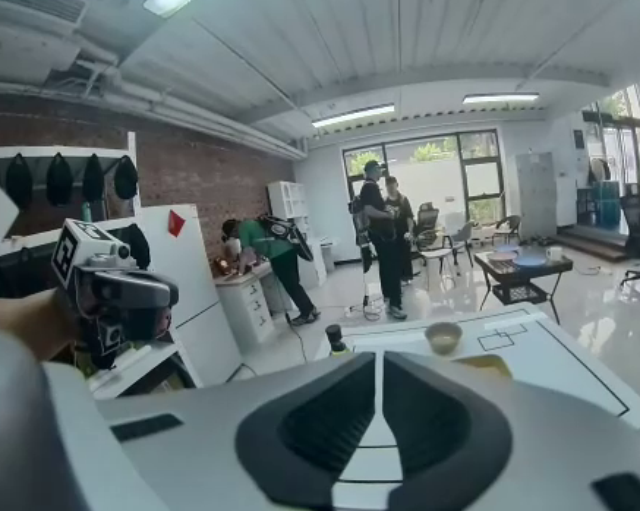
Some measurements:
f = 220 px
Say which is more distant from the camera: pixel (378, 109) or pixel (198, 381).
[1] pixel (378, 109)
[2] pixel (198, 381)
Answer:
1
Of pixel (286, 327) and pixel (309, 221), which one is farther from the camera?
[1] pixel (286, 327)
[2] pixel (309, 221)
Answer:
2
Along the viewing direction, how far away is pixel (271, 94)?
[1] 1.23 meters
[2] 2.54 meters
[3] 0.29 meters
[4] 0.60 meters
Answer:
2
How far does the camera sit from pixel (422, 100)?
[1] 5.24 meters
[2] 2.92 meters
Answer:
2
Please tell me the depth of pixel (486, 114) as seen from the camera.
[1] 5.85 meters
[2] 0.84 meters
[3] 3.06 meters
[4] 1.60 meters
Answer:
3
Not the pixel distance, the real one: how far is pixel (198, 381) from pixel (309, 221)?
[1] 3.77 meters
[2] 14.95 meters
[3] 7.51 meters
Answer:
1
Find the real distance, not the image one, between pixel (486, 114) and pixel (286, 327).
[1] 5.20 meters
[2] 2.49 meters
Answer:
1
